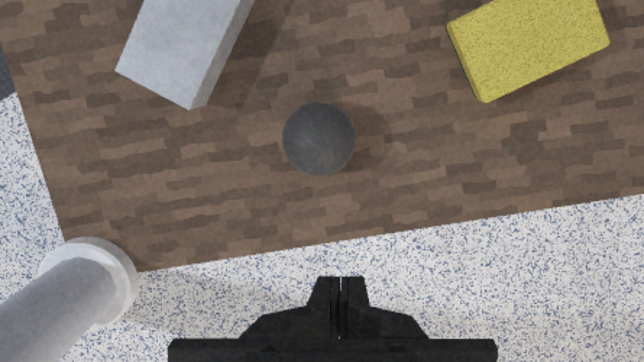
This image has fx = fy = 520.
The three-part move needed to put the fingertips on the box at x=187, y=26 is 132mm to the left, 105mm up and 260mm forward.
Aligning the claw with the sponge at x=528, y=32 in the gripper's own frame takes 143mm to the right and 101mm up.
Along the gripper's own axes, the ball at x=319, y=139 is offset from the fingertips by 28mm to the left, 17mm up and 244mm forward.
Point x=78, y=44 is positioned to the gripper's left.
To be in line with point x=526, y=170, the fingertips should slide 161mm to the right.
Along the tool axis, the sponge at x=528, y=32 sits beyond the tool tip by 272mm.
